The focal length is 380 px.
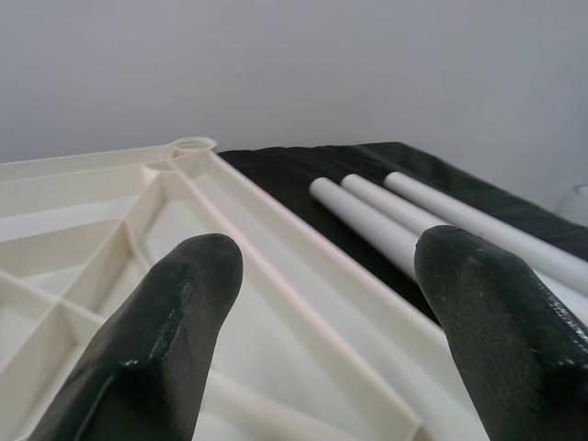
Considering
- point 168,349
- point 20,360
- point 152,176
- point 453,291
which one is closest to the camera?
point 168,349

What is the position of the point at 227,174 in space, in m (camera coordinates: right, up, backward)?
(-0.076, 0.050, -0.410)

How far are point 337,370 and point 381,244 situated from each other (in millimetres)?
138

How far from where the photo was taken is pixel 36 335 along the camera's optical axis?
19.0 cm

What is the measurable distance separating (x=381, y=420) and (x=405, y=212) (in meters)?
0.22

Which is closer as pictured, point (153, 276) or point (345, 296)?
point (153, 276)

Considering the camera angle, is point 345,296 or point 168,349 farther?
point 345,296

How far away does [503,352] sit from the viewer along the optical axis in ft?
0.21

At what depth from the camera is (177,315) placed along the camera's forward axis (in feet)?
0.20

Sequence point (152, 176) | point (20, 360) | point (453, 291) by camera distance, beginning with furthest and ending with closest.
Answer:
point (152, 176), point (20, 360), point (453, 291)

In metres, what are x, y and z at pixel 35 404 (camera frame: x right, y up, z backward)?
(-0.122, -0.086, -0.175)

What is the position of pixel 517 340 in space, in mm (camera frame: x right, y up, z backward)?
(36, -20, -61)

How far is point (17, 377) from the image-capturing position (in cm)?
17.4

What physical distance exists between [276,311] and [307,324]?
2.4 centimetres

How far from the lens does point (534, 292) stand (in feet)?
0.21

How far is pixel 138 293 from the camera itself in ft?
0.22

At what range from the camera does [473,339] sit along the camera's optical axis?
7.4cm

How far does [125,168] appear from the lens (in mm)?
398

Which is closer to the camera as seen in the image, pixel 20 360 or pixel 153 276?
pixel 153 276

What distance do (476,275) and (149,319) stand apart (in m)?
0.06

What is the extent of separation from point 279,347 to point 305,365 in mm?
19

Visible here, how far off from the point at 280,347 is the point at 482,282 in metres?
0.17

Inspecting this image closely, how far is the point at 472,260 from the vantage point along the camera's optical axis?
77 millimetres
